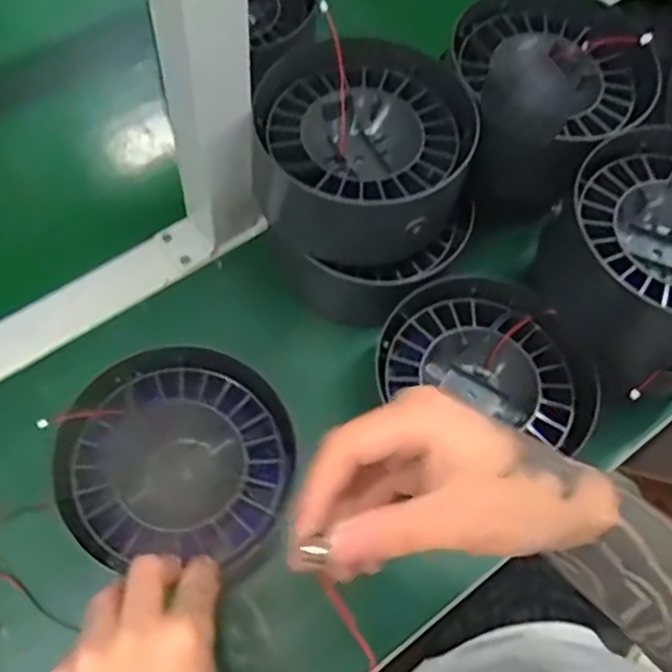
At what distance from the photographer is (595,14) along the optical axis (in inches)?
19.63

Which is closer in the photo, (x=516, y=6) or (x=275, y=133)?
(x=275, y=133)

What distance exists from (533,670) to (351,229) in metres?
0.349

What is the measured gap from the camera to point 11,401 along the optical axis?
1.521 feet

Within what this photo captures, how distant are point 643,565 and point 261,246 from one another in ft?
1.079

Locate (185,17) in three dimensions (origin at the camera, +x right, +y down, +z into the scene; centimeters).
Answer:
(-7.5, -15.9, 34.2)

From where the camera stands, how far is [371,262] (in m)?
0.458

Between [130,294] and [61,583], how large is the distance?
0.685 feet

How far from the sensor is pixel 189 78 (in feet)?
1.233

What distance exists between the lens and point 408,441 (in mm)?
271

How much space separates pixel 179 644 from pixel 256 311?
10.21 inches

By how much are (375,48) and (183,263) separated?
0.205 metres

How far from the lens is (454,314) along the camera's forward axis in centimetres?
46.4

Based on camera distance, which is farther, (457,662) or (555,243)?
(457,662)

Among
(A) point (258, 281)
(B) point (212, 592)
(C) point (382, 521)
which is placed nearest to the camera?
(C) point (382, 521)

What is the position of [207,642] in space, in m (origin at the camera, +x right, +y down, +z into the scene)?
(-0.058, 0.139, 0.301)

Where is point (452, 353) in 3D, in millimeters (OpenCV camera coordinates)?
(77, 12, 458)

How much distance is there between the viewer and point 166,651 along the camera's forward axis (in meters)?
0.288

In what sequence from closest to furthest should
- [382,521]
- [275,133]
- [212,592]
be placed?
[382,521]
[212,592]
[275,133]

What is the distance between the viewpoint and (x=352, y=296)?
49.6 cm

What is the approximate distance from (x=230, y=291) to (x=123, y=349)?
88 mm

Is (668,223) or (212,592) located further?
(668,223)

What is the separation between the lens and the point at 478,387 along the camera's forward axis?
465 mm
